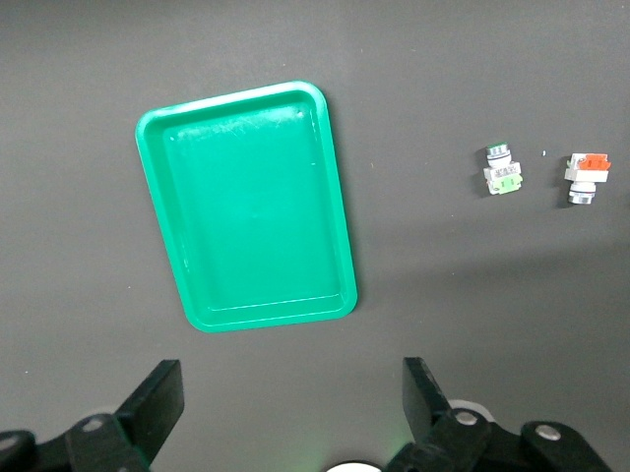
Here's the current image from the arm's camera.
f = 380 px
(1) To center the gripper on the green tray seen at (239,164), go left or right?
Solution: Pretty sure it's left.
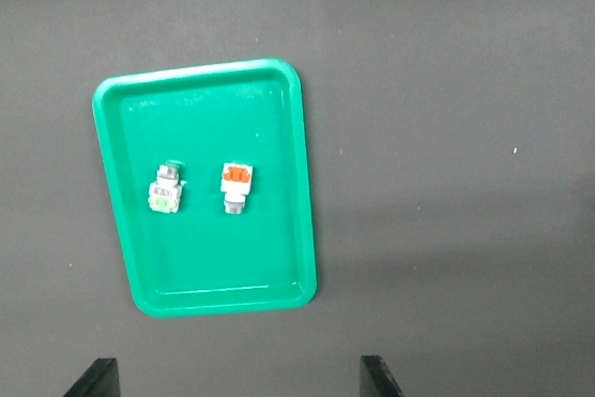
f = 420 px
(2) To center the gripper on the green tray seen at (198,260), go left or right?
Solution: Pretty sure it's left.
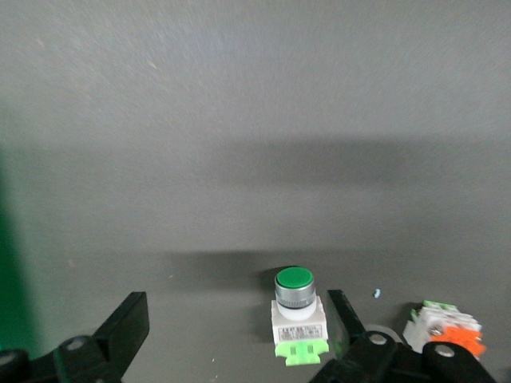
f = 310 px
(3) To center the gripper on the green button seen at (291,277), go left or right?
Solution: Pretty sure it's right.
